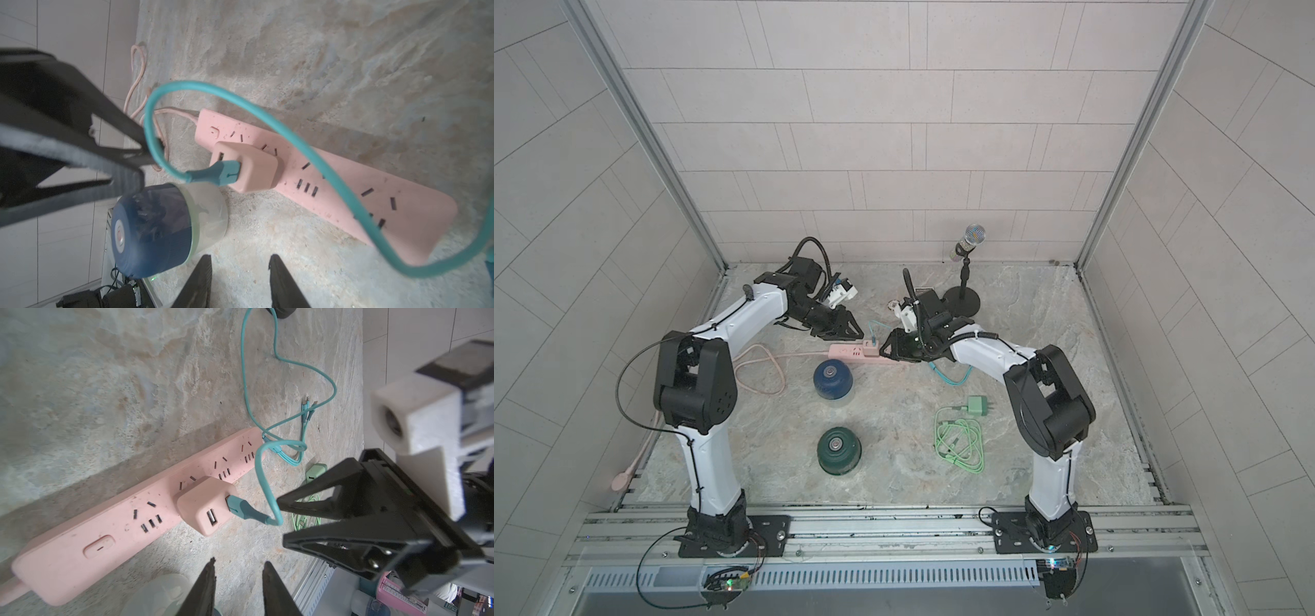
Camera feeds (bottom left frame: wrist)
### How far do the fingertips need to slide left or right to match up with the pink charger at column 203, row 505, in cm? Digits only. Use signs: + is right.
-3

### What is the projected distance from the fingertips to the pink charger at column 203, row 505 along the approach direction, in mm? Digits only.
42

